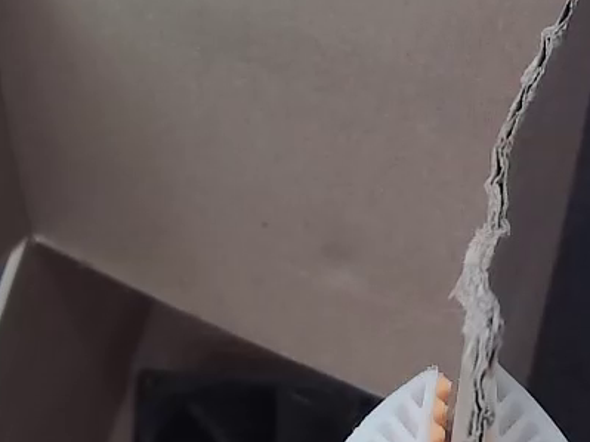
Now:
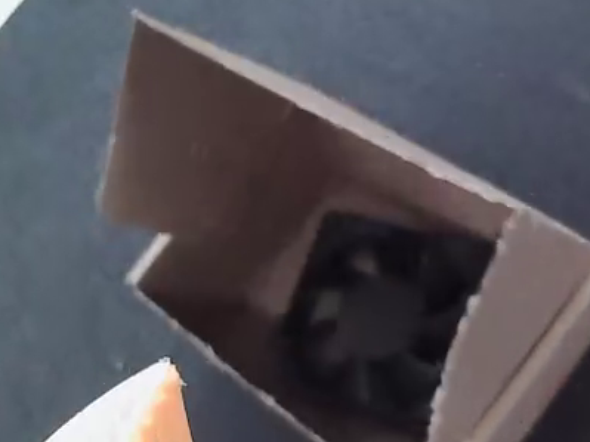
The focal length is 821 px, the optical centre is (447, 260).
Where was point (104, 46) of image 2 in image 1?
out of view
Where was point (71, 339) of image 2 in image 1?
out of view
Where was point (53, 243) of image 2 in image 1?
out of view
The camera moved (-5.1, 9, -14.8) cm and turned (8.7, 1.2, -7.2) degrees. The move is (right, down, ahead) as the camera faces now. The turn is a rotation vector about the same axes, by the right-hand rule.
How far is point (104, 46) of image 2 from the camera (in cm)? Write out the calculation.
In image 1: out of view, so can't triangulate
Estimated depth: about 52.6 cm
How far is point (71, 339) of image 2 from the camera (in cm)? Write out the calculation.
In image 1: out of view, so can't triangulate
Estimated depth: about 43.3 cm
